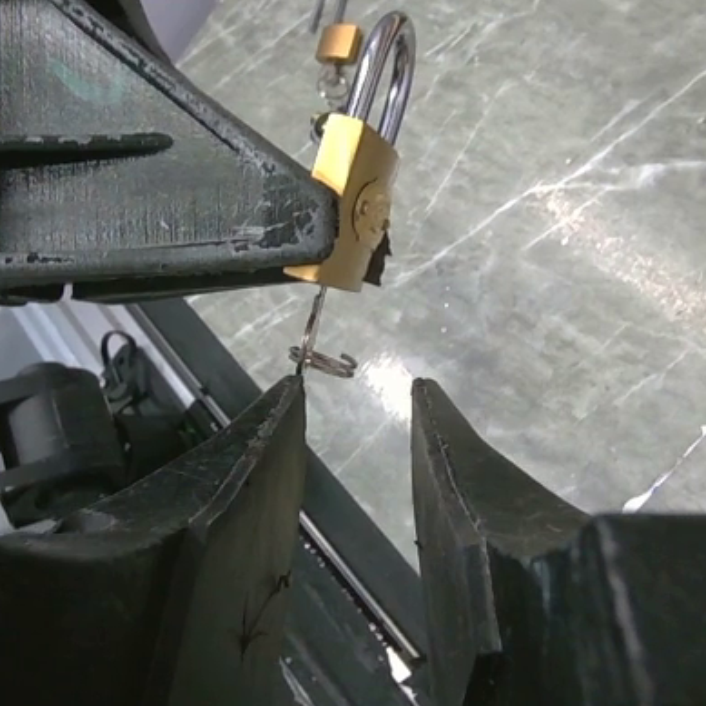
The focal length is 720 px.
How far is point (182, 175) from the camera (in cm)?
13.0
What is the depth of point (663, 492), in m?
0.37
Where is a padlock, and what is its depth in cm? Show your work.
Location: (358, 158)
Opposite edges: (326, 286), (400, 13)
Size in the image = √((400 - 326)² + (286 - 13)²) = 283 px
Physical size ≈ 5.6 cm
Depth = focal length × physical size / size in the image = 720 × 5.6 / 283 = 14.2 cm
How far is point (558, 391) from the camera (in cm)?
40.2
